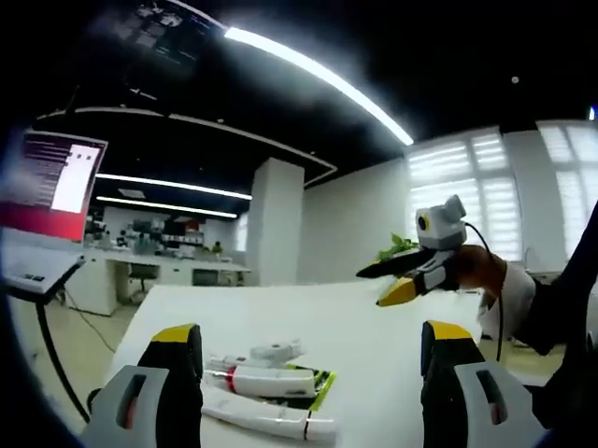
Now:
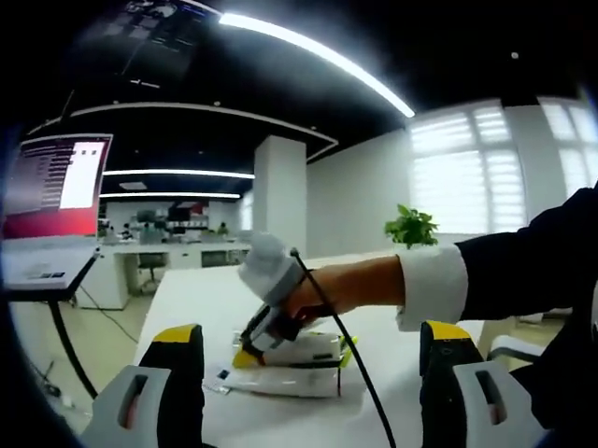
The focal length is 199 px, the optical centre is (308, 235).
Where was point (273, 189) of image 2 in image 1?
[269, 212]
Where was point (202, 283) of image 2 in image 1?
[187, 302]
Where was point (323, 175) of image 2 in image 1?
[320, 202]
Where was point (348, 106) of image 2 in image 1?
[349, 133]
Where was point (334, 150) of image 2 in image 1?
[332, 177]
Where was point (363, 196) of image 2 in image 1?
[358, 224]
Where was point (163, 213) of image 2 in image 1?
[160, 225]
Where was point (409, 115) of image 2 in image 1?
[408, 143]
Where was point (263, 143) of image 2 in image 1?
[262, 165]
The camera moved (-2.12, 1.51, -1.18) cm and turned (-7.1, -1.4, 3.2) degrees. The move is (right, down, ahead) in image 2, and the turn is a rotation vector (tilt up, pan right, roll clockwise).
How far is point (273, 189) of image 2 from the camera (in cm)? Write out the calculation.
Same point in image 1: (269, 212)
Lens distortion: small
Without the rotation = (269, 212) rotated by (7.1, 1.4, -3.2) degrees = (271, 189)
Disparity in x = 271 - 273 = -2 px, too small to triangulate
Depth by eye: about 297.5 cm
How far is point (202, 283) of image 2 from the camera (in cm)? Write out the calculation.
Same point in image 1: (187, 302)
Lens distortion: too large to triangulate
Depth by eye: about 70.2 cm
